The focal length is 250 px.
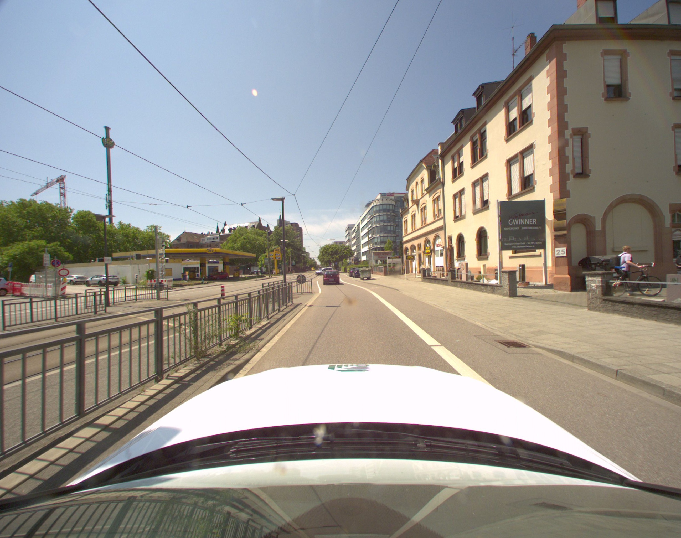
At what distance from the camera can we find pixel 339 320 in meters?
7.30

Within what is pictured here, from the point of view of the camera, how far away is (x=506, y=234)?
38.0 ft

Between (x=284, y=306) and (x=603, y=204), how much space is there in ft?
48.2

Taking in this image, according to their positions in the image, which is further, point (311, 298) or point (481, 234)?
point (481, 234)

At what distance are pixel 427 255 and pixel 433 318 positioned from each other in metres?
23.3

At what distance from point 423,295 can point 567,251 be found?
6.31 m

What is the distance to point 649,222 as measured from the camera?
1158 centimetres

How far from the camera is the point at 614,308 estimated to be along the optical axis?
20.6ft

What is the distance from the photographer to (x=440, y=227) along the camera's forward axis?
969 inches

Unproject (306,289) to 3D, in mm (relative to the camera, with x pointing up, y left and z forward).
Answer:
(-1634, 2833, 18786)

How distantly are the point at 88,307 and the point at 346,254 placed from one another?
2616 inches

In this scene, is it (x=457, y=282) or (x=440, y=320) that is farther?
(x=457, y=282)

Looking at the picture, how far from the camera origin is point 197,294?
1876cm

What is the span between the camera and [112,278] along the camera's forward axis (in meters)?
33.8

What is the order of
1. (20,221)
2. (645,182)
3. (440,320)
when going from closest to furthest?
(440,320), (645,182), (20,221)

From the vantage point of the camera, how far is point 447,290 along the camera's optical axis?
45.6 ft

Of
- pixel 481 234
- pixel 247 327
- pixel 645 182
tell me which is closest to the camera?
pixel 247 327

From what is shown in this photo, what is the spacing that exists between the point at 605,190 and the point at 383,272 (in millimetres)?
29398

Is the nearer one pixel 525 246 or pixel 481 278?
pixel 525 246

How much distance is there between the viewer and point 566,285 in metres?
10.9

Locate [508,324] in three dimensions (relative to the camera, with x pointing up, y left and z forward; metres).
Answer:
(-1.38, -4.05, 6.34)

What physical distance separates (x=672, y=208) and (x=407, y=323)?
14407 millimetres

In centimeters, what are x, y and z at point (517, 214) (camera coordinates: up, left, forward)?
(236, -783, 1156)
